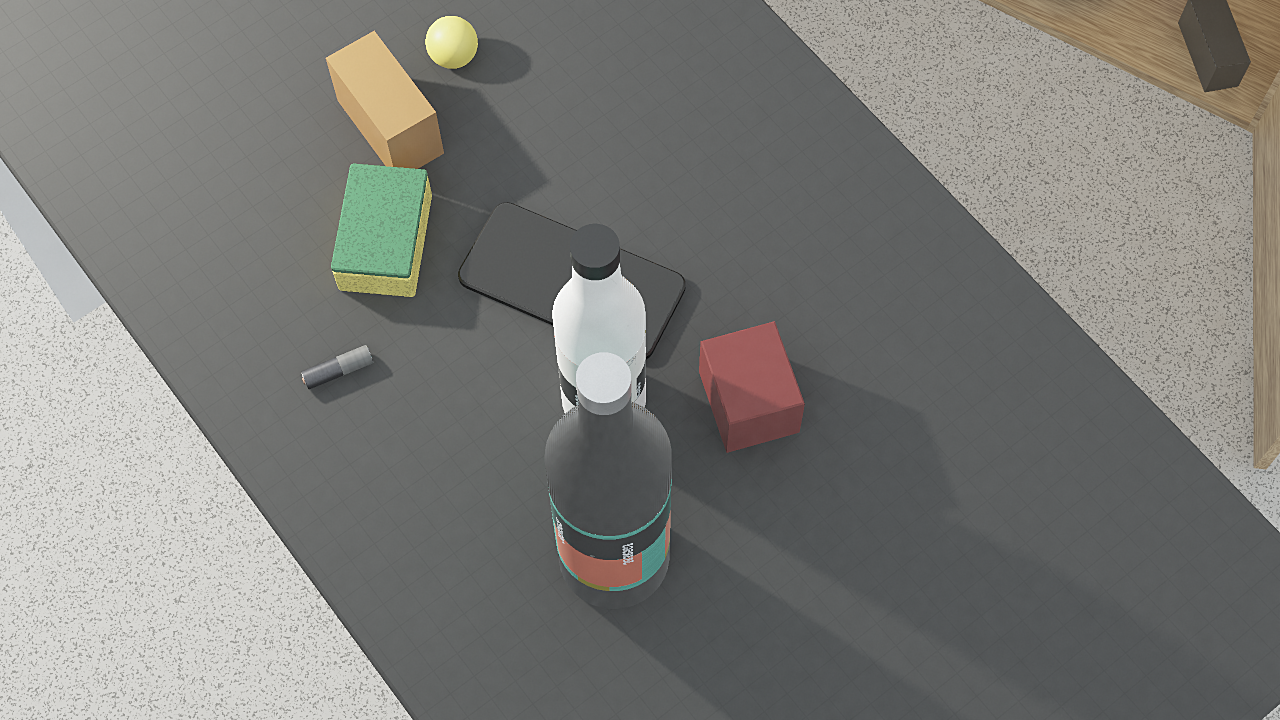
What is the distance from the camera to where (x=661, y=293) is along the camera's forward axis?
1.36m

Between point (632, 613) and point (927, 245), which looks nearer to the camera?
point (632, 613)

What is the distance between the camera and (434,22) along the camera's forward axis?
1436 mm

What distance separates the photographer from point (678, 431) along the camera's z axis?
1329 millimetres

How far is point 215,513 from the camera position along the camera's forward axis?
6.846ft

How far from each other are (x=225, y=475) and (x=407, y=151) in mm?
822

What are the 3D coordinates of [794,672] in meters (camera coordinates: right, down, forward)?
(0.103, 0.209, 1.257)

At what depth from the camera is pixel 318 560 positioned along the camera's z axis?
1291 mm

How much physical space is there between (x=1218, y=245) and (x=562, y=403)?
3.818 ft

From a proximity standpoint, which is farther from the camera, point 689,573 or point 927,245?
point 927,245

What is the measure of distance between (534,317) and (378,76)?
0.21 meters

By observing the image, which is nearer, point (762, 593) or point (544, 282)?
point (762, 593)

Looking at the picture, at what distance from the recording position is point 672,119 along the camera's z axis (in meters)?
1.44

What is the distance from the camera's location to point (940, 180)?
225.6 cm

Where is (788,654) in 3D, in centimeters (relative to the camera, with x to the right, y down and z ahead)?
(10.0, 19.8, 126.2)

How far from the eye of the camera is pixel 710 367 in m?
1.29

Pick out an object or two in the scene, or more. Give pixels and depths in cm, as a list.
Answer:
- ball (451, 42): 142.3 cm

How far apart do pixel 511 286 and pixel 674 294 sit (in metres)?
0.12
